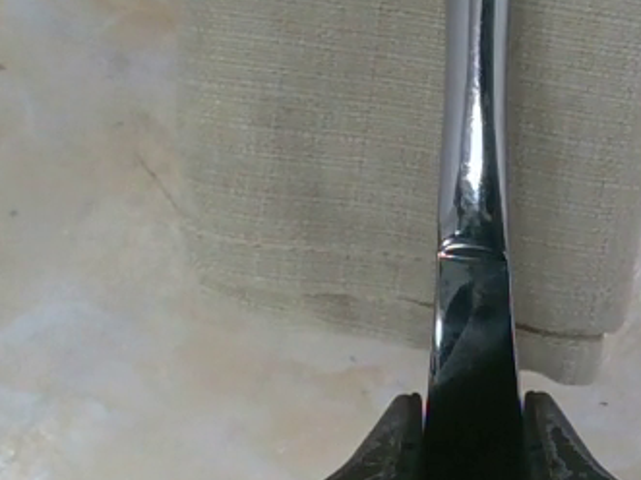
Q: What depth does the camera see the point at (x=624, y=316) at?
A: approximately 0.157 metres
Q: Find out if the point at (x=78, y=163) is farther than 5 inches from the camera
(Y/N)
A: Y
